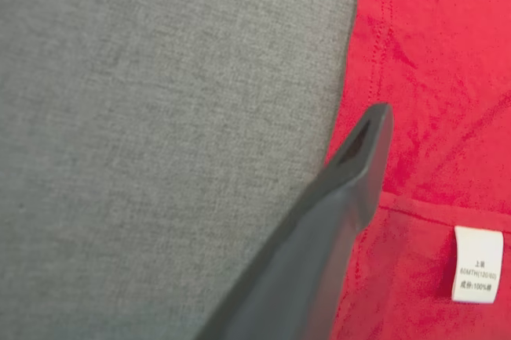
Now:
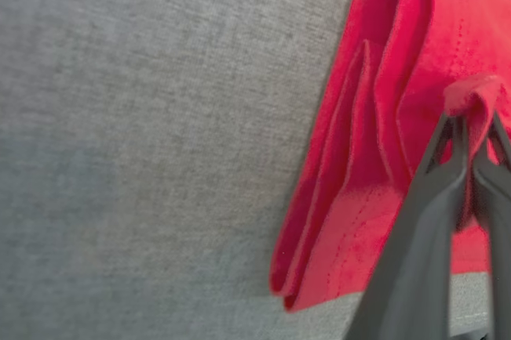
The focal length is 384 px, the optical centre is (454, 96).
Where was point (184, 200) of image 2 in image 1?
[203, 312]
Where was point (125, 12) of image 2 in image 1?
[164, 180]
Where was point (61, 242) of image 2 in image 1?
out of view
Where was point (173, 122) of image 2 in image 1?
[195, 252]
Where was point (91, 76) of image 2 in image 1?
[142, 225]
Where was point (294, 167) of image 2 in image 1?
hidden
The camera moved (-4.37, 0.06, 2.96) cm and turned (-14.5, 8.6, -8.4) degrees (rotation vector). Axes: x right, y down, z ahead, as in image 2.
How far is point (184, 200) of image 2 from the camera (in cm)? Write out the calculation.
Same point in image 1: (203, 312)
Lens distortion: too large to triangulate
Estimated depth ≈ 9.4 cm
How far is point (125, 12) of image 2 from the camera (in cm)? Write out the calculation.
Same point in image 1: (164, 180)
Lens distortion: too large to triangulate
Estimated depth ≈ 8.1 cm
